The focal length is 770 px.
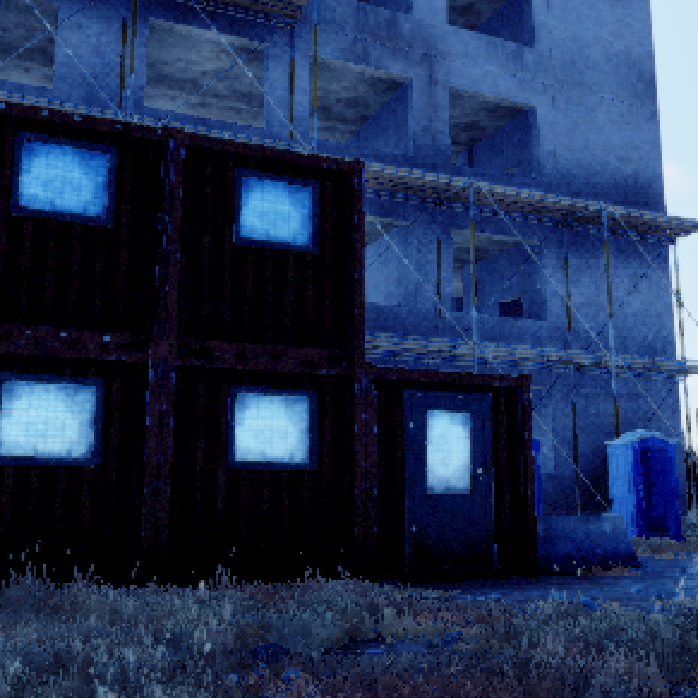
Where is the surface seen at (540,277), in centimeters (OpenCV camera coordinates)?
(520, -197, 2129)

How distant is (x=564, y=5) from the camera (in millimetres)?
23051

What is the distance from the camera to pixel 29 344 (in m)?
7.83

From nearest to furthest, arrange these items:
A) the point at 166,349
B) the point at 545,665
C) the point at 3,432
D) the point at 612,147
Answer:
the point at 545,665 → the point at 3,432 → the point at 166,349 → the point at 612,147

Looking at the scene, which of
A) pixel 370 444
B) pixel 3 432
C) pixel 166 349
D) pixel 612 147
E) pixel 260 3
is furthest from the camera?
pixel 612 147

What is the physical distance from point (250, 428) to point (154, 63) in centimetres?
1498

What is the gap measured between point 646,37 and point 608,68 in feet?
7.02

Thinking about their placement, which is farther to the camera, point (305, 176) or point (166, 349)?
point (305, 176)

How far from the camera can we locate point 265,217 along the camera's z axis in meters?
9.19

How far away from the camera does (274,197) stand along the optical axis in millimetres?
9288

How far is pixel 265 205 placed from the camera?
9.22 metres

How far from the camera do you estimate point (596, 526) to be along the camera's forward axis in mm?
11101

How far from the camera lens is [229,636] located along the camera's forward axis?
452cm

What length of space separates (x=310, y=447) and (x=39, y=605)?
137 inches

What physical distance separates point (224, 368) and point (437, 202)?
484 inches

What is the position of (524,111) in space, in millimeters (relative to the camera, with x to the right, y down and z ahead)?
(5166, -7091, 23208)

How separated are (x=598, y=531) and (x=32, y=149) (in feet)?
29.3

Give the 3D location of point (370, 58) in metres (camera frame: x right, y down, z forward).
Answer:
(0.51, -7.50, 19.87)

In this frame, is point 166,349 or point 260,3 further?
point 260,3

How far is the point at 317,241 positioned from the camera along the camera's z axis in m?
9.42

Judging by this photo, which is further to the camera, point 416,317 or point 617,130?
point 617,130

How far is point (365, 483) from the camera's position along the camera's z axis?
9.14m

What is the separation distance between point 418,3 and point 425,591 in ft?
57.0
